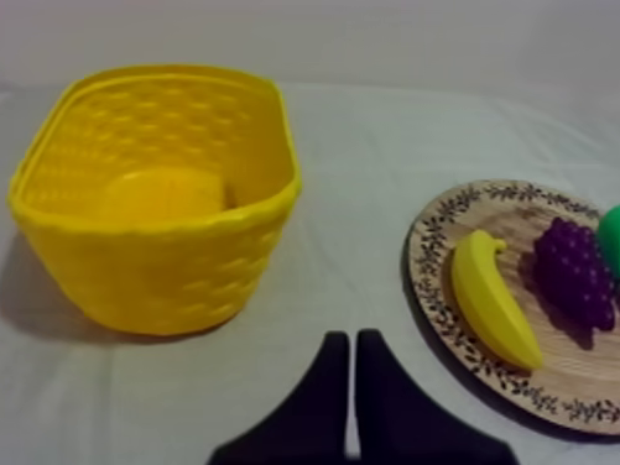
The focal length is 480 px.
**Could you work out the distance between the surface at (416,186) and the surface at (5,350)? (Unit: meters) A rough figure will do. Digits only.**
0.43

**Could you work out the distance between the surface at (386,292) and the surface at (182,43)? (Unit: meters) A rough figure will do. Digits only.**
0.46

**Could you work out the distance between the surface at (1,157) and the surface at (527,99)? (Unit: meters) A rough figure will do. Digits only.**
0.80

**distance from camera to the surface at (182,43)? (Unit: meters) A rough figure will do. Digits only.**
0.62

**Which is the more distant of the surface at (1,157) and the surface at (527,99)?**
surface at (527,99)

